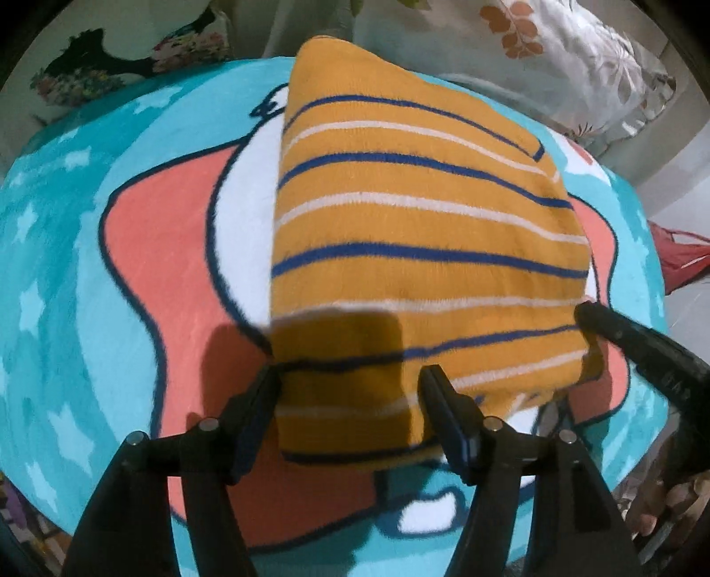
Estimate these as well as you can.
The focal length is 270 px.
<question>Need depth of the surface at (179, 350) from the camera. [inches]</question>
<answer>Roughly 4.9 in.</answer>
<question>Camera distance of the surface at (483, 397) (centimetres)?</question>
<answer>Roughly 11.2 cm.</answer>
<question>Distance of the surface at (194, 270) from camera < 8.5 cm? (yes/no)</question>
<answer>no</answer>
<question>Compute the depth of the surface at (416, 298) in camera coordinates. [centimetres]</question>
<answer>About 10.1 cm from the camera.</answer>
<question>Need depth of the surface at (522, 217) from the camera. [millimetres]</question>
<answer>Its depth is about 121 mm.</answer>
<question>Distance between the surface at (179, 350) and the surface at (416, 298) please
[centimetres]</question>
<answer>Roughly 12.4 cm.</answer>
